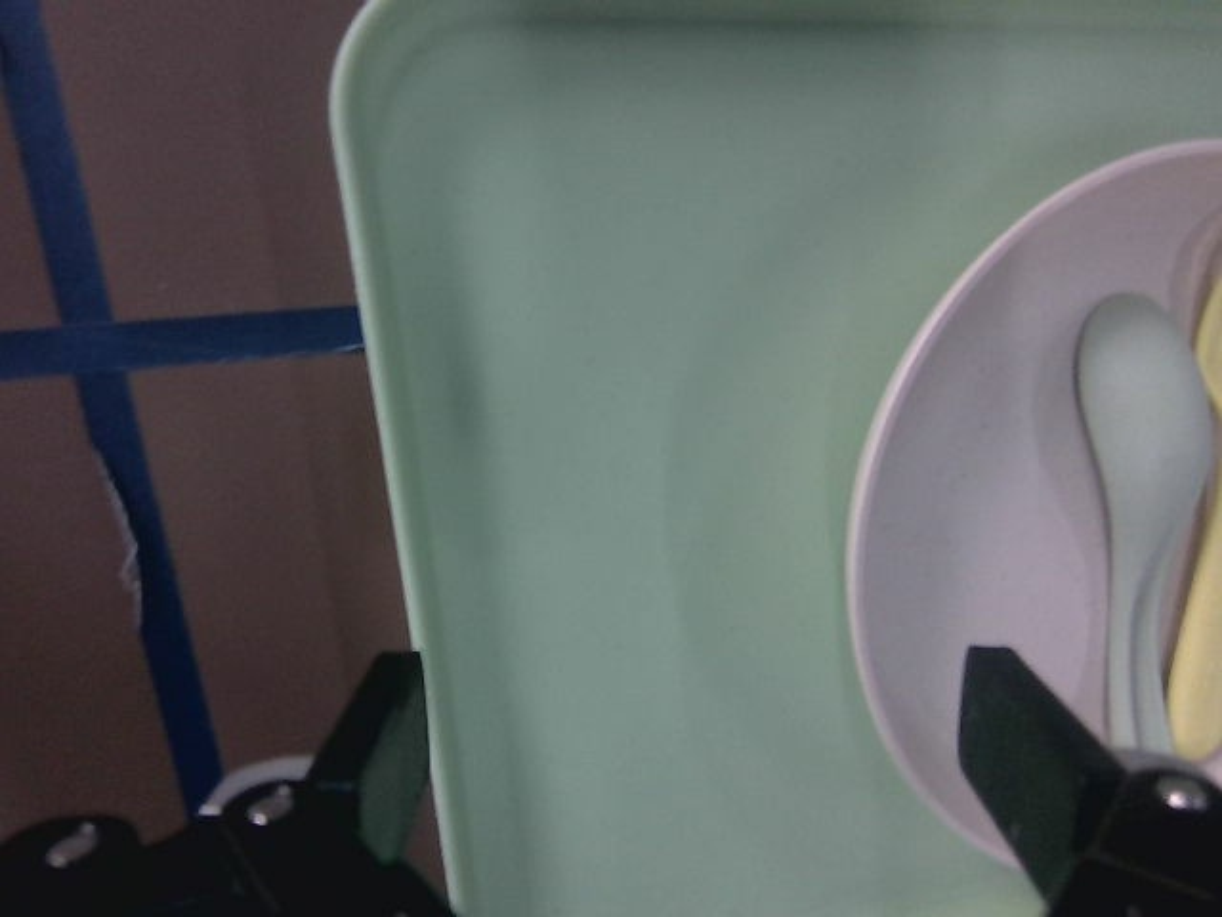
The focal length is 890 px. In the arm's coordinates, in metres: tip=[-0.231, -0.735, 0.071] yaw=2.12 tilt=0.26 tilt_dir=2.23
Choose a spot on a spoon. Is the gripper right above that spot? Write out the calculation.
Spoon: pixel (1142, 402)
Spot straight below the gripper: (617, 575)
Error right in the image: about 0.133 m
Error up in the image: about 0.037 m
Image right, in the arm's axes = (cos(yaw), sin(yaw)) = (cos(2.12), sin(2.12)) = (-0.522, 0.853)
Image up, in the arm's axes = (-sin(yaw), cos(yaw)) = (-0.853, -0.522)
Move = error right * image right + error up * image up = 0.133 * (-0.522, 0.853) + 0.037 * (-0.853, -0.522) = (-0.101, 0.094) m
New position = tip + move = (-0.231, -0.735) + (-0.101, 0.094) = (-0.332, -0.641) m
Length of the move = sqrt((-0.101)^2 + 0.094^2) = 0.138 m
Lined up (within 0.02 m)? 0.138 >= 0.02, so no
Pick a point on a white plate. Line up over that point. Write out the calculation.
White plate: pixel (978, 543)
Spot straight below the gripper: (617, 575)
Error right in the image: about 0.097 m
Error up in the image: about 0.000 m
Image right, in the arm's axes = (cos(yaw), sin(yaw)) = (cos(2.12), sin(2.12)) = (-0.522, 0.853)
Image up, in the arm's axes = (-sin(yaw), cos(yaw)) = (-0.853, -0.522)
Move = error right * image right + error up * image up = 0.097 * (-0.522, 0.853) + 0.000 * (-0.853, -0.522) = (-0.051, 0.083) m
New position = tip + move = (-0.231, -0.735) + (-0.051, 0.083) = (-0.282, -0.652) m
Length of the move = sqrt((-0.051)^2 + 0.083^2) = 0.097 m
Already lined up (within 0.02 m)? 0.097 >= 0.02, so no
